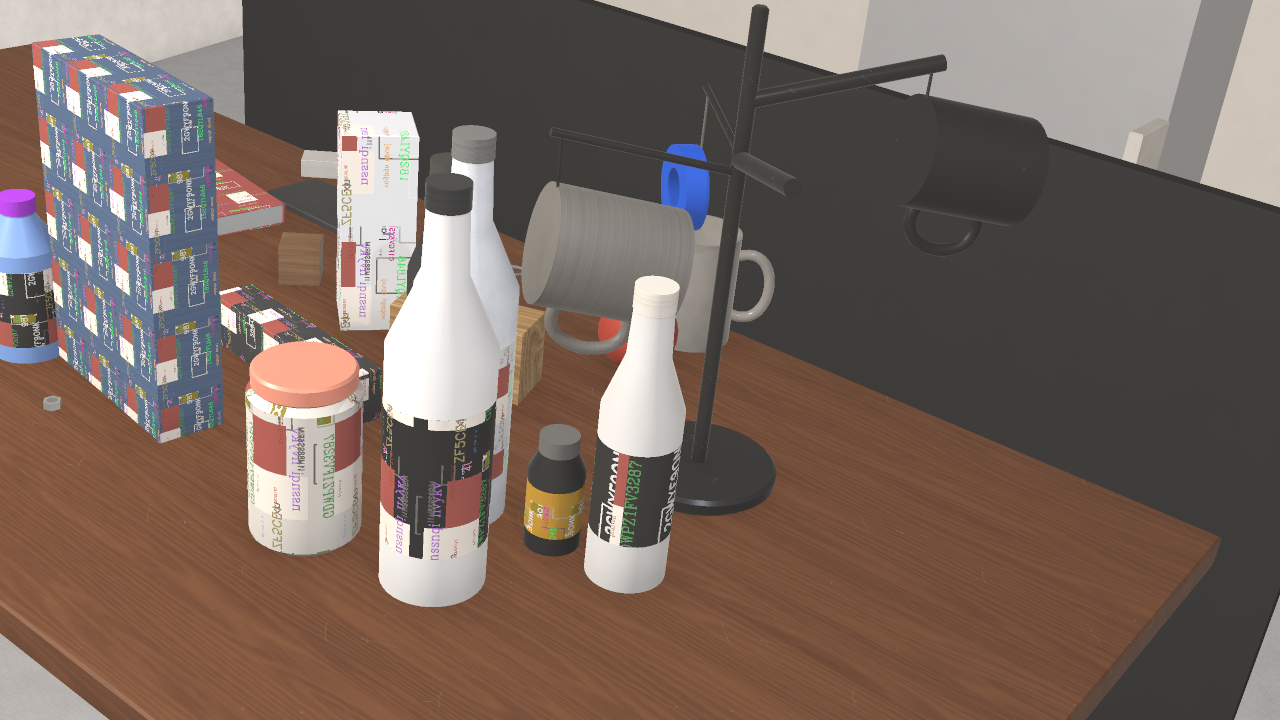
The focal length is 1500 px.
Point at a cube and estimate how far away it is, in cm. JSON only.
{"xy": [300, 259], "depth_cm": 145.4}
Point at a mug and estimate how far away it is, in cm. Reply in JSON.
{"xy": [600, 257], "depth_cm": 106.5}
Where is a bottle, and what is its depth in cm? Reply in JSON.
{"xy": [438, 416], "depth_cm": 96.9}
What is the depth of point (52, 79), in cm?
115.9
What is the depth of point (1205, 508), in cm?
159.5
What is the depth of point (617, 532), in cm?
105.3
